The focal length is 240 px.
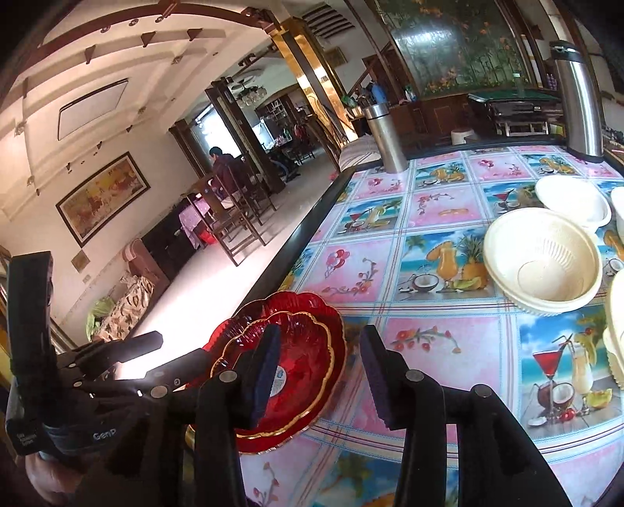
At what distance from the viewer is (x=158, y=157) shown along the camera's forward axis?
148.70 inches

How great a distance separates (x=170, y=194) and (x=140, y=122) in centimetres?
177.7

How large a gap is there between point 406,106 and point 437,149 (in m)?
2.583

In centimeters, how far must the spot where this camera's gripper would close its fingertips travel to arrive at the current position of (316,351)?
13.2

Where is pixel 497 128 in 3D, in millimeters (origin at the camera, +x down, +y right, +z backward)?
(-1345, 1722, -1528)

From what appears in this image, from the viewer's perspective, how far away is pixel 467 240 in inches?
11.33

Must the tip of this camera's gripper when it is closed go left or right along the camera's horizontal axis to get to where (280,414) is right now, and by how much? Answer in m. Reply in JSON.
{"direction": "left", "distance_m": 0.039}

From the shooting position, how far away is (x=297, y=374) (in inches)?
9.77

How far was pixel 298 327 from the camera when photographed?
0.286m

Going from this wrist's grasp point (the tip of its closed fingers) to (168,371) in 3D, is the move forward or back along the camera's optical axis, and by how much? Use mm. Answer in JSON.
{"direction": "back", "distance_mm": 21}

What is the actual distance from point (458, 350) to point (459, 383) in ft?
0.113

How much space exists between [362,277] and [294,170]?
524.0 centimetres

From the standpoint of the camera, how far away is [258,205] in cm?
370.5

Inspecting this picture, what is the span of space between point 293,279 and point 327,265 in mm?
63

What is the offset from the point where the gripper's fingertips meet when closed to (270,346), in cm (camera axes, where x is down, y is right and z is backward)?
(-0.3, -2.2, 3.1)

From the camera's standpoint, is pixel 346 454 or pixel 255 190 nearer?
pixel 346 454

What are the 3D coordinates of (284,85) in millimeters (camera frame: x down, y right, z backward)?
(-4497, -828, -4622)

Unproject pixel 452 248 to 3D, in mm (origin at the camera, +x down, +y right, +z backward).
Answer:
(-27, 182, -291)

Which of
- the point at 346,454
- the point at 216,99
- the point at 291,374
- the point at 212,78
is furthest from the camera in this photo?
the point at 216,99

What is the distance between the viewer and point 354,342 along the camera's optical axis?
258 millimetres

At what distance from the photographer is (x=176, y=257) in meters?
3.588

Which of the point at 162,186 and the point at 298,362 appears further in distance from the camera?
the point at 162,186

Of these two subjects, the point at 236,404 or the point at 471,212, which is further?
the point at 471,212

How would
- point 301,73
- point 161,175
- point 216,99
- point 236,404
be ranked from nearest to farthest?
1. point 236,404
2. point 301,73
3. point 216,99
4. point 161,175

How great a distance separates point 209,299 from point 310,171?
3.414 meters

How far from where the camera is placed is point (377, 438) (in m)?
0.161

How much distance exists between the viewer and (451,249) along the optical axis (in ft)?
0.955
